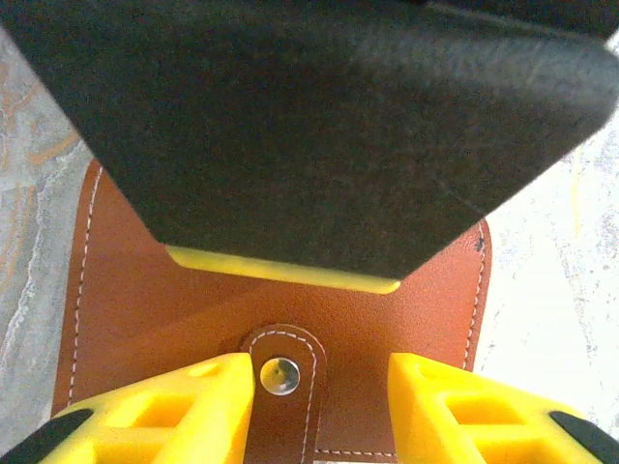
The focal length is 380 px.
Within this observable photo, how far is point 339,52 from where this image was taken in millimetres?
33

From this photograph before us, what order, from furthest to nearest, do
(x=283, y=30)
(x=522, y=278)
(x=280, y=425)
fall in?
(x=522, y=278), (x=280, y=425), (x=283, y=30)

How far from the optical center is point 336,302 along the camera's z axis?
95mm

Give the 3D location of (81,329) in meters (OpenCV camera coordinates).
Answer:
(-0.054, 0.022, 0.087)

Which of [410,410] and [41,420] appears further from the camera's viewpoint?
[41,420]

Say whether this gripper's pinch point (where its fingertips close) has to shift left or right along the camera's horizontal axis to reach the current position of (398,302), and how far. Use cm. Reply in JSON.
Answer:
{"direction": "right", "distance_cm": 2.1}

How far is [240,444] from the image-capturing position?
8.4 cm

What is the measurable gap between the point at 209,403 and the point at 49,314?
6.6cm

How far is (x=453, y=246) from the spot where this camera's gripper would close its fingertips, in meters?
0.048

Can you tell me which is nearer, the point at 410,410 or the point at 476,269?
the point at 410,410

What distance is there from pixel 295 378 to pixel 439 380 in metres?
0.036

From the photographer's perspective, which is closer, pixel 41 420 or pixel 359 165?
pixel 359 165

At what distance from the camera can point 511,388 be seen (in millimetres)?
71

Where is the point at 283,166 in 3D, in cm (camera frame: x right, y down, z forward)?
(-0.3, -0.7, 4.3)

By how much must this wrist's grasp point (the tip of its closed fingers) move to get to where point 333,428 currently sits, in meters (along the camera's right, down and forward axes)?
(0.004, 0.016, 0.006)

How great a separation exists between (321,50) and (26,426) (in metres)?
0.123

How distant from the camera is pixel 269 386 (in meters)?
0.093

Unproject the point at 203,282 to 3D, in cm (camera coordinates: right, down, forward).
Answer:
(-2.6, 1.2, 9.1)

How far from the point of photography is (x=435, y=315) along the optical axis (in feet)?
0.330

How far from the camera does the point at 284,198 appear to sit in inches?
1.82

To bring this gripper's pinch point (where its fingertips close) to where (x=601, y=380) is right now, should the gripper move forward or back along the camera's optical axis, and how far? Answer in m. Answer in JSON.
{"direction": "forward", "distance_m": 0.044}

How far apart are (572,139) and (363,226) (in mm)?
24

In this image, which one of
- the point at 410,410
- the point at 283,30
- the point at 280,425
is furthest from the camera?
the point at 280,425

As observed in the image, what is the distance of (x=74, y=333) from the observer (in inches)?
3.43

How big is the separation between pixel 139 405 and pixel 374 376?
5.7 centimetres

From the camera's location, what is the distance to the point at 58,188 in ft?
0.343

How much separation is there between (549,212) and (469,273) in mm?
56
